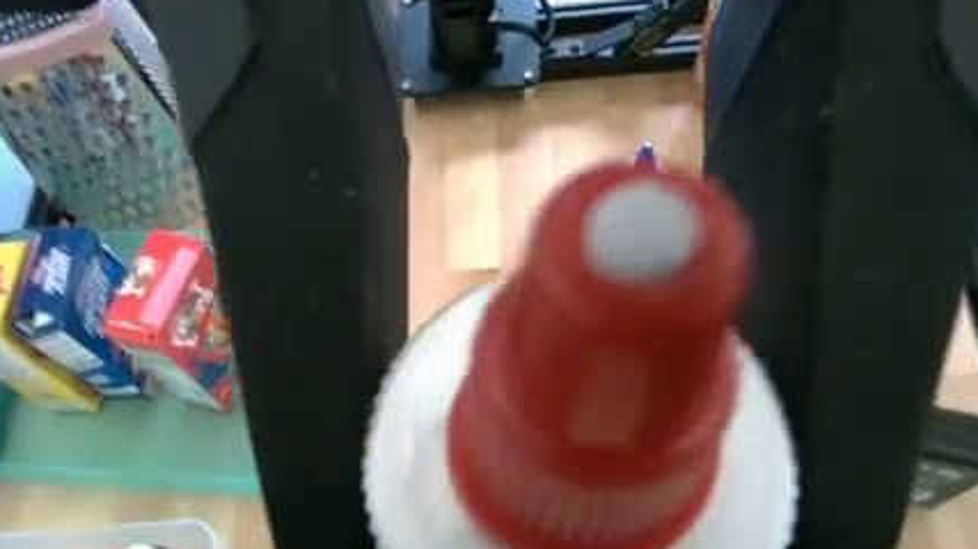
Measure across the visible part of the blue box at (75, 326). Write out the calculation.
Actual span ≈ 10.4 cm
Edges: (55, 228), (87, 380)
Apparent span = sqrt((87 - 55)^2 + (380 - 228)^2) = 155 px
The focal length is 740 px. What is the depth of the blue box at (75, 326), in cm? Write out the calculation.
Distance = focal length * actual span / apparent span = 740 * 10.4 / 155 = 49.7 cm
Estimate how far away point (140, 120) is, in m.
0.538
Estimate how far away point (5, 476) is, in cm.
54.1
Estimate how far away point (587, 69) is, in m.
0.643
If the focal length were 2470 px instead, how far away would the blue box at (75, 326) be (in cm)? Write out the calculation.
Distance = focal length * actual span / apparent span = 2470 * 10.4 / 155 = 165.7 cm
